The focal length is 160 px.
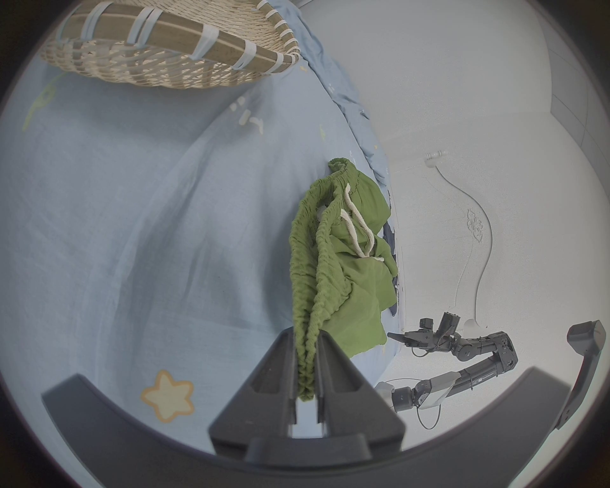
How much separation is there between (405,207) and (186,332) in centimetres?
131.7

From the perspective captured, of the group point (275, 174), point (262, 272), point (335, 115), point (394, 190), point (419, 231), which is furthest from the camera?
point (394, 190)

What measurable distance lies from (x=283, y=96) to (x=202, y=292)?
0.30 m

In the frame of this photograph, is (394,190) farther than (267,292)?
Yes

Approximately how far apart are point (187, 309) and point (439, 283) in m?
1.11

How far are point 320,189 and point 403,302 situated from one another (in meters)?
0.98

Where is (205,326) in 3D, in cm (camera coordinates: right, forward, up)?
(-6.6, 9.3, -5.4)

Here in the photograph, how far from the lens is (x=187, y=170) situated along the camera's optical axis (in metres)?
0.10

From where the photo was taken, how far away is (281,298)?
155mm

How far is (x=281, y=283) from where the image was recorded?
6.24 inches

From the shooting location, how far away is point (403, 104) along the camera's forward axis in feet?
3.67

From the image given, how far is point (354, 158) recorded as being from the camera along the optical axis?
496mm

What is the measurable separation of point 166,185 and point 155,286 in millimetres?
63

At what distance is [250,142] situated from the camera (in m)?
0.15

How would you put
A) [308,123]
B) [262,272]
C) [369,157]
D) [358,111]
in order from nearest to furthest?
[262,272] < [308,123] < [358,111] < [369,157]

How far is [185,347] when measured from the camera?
7.8cm

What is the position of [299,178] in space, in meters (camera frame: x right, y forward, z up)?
(-0.007, 0.211, 0.088)

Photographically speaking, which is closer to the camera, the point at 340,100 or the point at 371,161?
the point at 340,100

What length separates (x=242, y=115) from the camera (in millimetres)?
137

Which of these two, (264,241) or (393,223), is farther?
(393,223)

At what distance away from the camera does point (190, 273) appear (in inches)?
3.64

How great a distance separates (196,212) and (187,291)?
0.05 m

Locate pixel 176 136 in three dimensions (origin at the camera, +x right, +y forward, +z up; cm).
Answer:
(-9.2, 8.6, 7.8)
